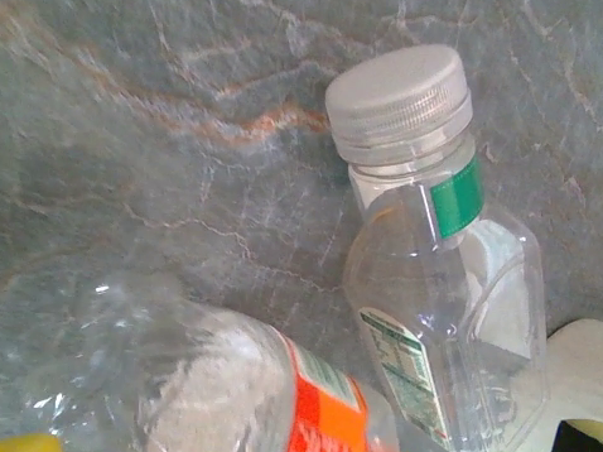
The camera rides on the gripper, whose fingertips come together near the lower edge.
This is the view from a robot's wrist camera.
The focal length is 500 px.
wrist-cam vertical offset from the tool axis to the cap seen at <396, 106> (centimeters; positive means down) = -5
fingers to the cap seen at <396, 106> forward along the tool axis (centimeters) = 7
